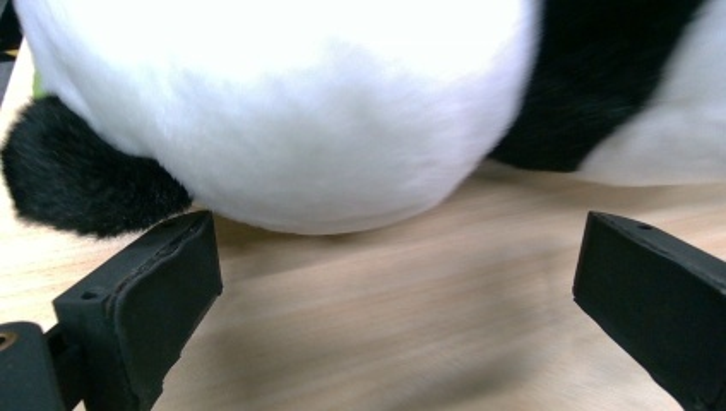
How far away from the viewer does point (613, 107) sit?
Around 76 millimeters.
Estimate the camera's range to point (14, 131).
Close to 70 millimeters.
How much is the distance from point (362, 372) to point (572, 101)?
Best guess: 84 millimeters.
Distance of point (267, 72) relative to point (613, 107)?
Approximately 69 millimeters.
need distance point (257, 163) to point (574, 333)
It's about 100 millimeters.
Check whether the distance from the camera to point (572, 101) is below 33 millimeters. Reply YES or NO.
NO
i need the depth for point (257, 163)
It's 62 millimeters away.
